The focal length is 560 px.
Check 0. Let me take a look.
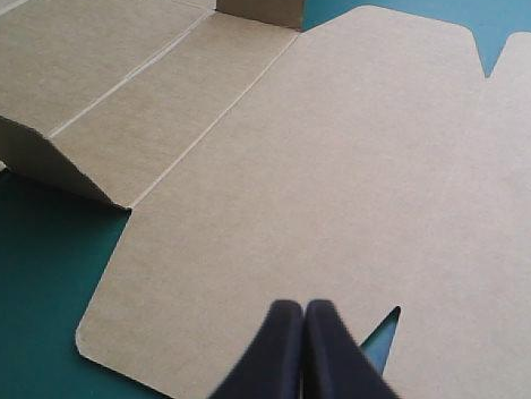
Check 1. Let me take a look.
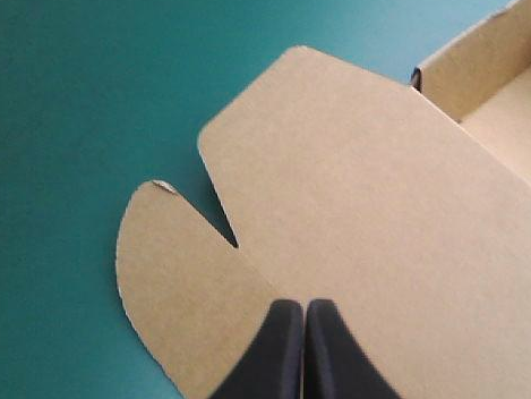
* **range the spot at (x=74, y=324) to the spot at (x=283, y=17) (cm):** 33.7
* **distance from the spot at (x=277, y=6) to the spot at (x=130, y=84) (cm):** 16.5
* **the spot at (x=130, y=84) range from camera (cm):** 51.5
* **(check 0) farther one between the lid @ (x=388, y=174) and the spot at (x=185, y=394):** lid @ (x=388, y=174)
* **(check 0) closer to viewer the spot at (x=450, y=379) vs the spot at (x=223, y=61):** spot at (x=450, y=379)
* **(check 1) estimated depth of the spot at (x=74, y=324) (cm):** 41.7
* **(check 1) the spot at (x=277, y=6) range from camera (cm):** 55.6
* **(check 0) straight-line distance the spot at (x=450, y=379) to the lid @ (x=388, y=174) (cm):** 15.6
